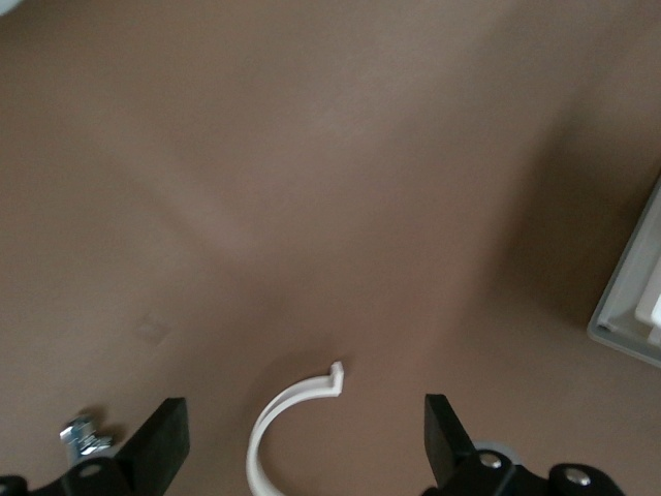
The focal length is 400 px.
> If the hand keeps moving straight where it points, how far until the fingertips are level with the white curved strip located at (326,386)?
247mm
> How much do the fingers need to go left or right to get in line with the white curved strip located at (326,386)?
Right: 3mm
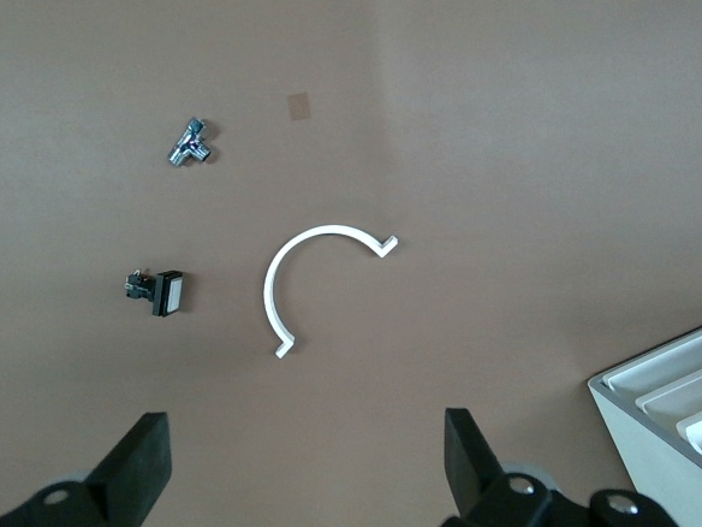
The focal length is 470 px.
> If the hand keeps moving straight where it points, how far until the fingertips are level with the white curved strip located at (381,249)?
382mm
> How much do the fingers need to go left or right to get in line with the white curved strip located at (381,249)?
Right: 59mm
